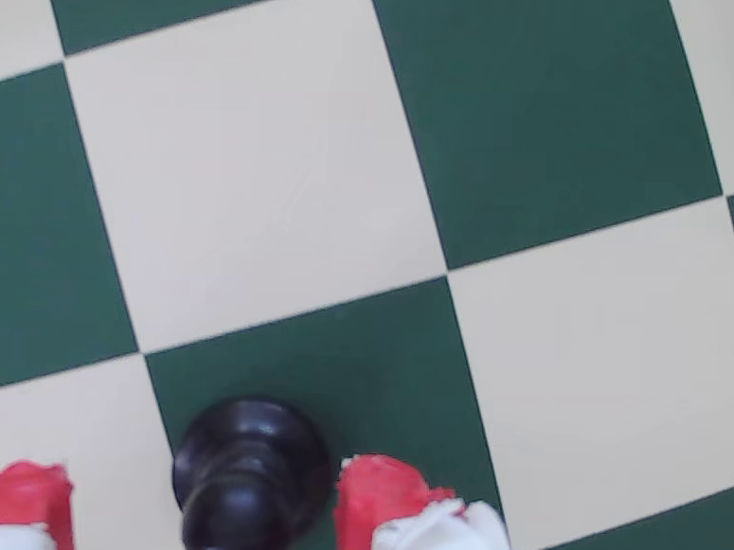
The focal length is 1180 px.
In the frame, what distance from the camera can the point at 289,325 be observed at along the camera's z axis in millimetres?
140

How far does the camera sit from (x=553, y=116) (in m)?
0.14

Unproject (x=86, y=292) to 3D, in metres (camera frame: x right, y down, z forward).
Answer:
(-0.034, 0.002, 0.139)

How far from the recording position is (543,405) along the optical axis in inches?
5.61

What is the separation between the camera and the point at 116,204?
0.14 metres

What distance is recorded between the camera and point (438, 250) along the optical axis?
141 mm

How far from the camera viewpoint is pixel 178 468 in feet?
0.44

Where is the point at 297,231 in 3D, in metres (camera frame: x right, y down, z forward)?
(-0.008, -0.005, 0.140)

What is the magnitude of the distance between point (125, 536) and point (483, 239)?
0.06m

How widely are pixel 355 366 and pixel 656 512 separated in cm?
4.4

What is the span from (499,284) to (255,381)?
32 millimetres

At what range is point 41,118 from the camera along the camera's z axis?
5.40 inches

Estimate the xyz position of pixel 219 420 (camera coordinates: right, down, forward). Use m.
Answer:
(-0.017, 0.017, 0.134)

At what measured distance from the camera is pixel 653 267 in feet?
0.47

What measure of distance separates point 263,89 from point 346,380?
3.6cm

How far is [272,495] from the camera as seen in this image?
0.383ft

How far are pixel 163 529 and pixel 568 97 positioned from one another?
0.07 m
